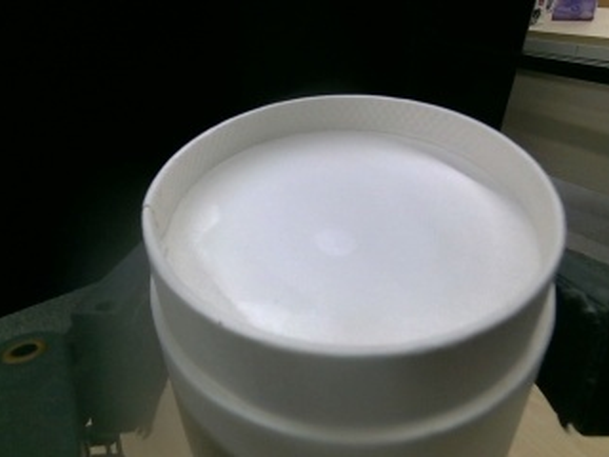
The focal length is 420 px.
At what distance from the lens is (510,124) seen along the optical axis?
5.294 ft

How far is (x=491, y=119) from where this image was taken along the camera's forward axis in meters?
1.30

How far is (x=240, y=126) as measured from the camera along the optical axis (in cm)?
9.7

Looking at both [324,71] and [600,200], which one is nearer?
[324,71]

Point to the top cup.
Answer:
(347, 286)

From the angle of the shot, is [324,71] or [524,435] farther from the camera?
[324,71]

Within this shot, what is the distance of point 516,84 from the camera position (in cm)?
154.0

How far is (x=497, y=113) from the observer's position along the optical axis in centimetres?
129.4

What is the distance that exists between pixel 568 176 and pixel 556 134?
0.16 meters

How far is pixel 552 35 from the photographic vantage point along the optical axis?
53.72 inches

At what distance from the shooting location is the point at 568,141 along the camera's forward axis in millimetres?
1456

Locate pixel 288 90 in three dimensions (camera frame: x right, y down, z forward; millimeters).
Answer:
(-42, -356, 1065)

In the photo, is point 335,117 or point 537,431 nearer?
point 335,117

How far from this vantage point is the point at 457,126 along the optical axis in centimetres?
9.4

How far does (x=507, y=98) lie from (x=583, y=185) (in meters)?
0.48

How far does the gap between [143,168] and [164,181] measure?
109.6 cm

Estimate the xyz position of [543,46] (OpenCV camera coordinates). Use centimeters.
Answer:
(78.2, -59.6, 134.8)

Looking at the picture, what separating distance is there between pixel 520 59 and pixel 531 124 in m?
0.49
